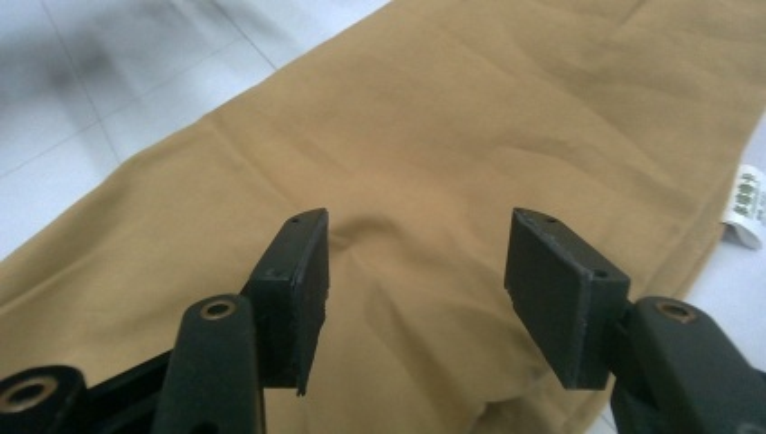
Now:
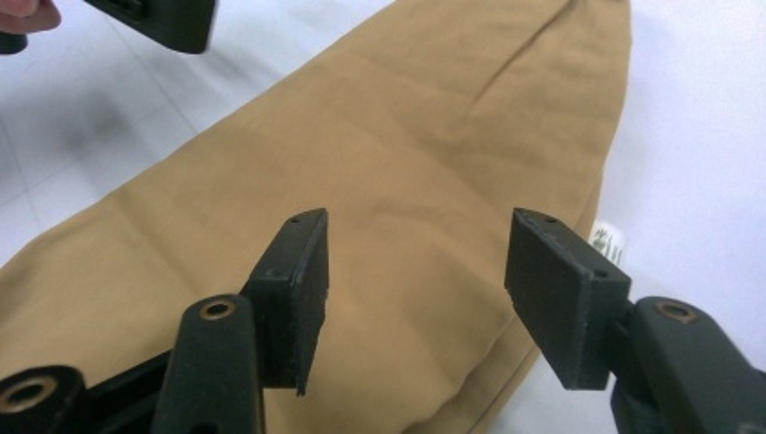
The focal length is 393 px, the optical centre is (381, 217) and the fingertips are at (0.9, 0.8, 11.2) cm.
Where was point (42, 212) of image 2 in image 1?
[116, 141]
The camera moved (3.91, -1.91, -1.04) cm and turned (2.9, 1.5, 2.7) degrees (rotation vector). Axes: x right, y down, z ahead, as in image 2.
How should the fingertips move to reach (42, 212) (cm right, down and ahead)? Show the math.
Match in image 1: (116, 141)
Lens distortion: small
With the camera's turn undone = (116, 141) rotated by (-2.9, -1.5, -2.7) degrees = (100, 173)
Shift in x = 100 - 42 = 58 px
Pixels from centre = 100 - 381 = -281 px
Depth = (focal length * move right - pixels from centre * move ahead) / shift = (393 * 3.91 - (-281) * (-1.04)) / 58 = (1536.63 - 292.24) / 58 = 1244.39 / 58 = 21.5 cm
Right of the camera ~ -18.7 cm
Down from the camera ~ -0.3 cm
Offset = (right, down, depth) - fingertips = (-18.7, -0.3, 21.5) - (0.9, 0.8, 11.2) = (-19.6, -1.1, 10.3) cm
If I closed now, would that point be between the fingertips? no
